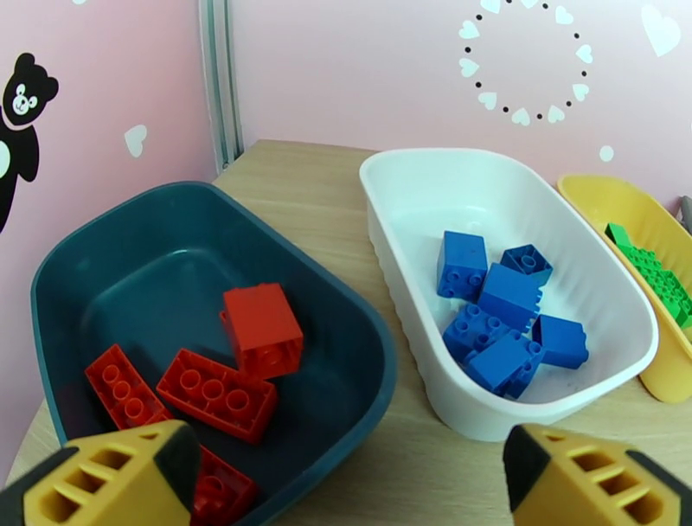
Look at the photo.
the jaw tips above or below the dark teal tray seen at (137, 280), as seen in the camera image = Below.
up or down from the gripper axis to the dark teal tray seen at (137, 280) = Down.
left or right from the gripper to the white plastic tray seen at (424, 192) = Right.
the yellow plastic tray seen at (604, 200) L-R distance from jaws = Right 28.2 centimeters.
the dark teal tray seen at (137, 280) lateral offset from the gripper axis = Left 17.7 centimeters.
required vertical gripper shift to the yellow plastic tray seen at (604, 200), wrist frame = Up 0.7 centimeters.
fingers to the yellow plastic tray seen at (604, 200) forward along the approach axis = 25.9 centimeters.
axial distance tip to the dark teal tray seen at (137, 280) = 17.4 centimeters.
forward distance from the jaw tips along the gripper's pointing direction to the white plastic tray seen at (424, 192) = 26.3 centimeters.
